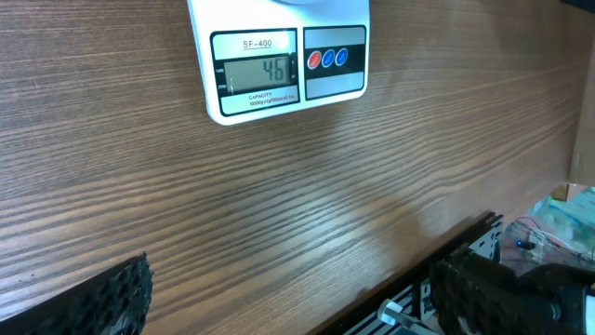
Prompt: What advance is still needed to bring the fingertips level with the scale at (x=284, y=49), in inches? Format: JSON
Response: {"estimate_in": 6.5}

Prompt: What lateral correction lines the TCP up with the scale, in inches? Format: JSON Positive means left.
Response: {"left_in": 0.4}

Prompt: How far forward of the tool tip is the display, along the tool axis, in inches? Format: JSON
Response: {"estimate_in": 6.0}

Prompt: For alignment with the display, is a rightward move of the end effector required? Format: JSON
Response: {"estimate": false}

